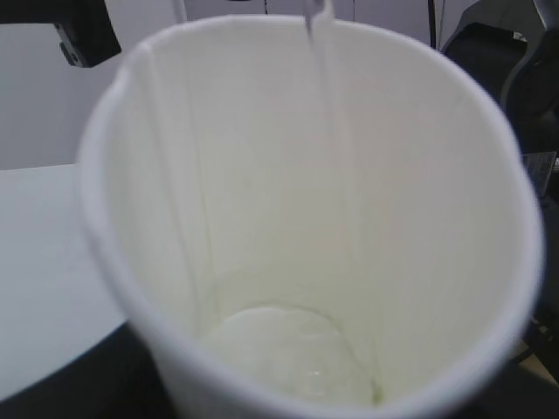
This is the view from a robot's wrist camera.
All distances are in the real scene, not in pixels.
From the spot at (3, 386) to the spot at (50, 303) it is 9 centimeters.
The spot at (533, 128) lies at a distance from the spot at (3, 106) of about 66 centimeters.
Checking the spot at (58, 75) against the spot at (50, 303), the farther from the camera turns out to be the spot at (58, 75).
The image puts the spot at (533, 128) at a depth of 35 centimeters.
